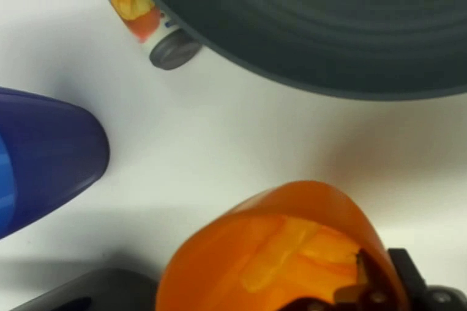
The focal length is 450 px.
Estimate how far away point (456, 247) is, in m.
0.230
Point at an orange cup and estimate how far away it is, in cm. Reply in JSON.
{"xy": [270, 255], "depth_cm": 19.7}
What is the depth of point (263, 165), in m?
0.246
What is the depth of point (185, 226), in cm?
27.1
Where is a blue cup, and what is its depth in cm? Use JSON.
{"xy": [7, 147], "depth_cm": 19.1}
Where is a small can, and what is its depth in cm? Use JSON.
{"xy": [170, 46], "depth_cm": 21.6}
